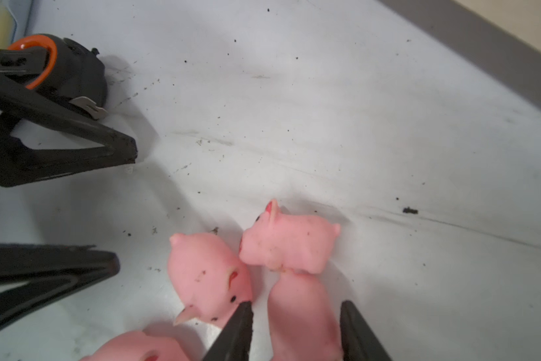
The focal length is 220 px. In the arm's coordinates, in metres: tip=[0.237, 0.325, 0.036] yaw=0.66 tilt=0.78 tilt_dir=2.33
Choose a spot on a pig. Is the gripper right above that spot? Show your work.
Pig: at (285, 240)
Going straight down, the gripper lands at: (291, 312)
Offset right in the picture ≈ -0.001 m
Offset up in the picture ≈ 0.028 m
Picture right, in the arm's axes = (cos(yaw), sin(yaw)) = (cos(0.66), sin(0.66)) = (0.790, 0.613)
Picture up, in the arm's axes = (-sin(yaw), cos(yaw)) = (-0.613, 0.790)
Move = offset right * picture right + offset up * picture up = -0.001 * (0.790, 0.613) + 0.028 * (-0.613, 0.790) = (-0.018, 0.022) m
Target = tip + move = (0.237, 0.325) + (-0.018, 0.022) = (0.219, 0.347) m
Distance to move = sqrt((-0.018)^2 + 0.022^2) = 0.028 m
Lined up (within 0.02 m)? 0.028 >= 0.02, so no
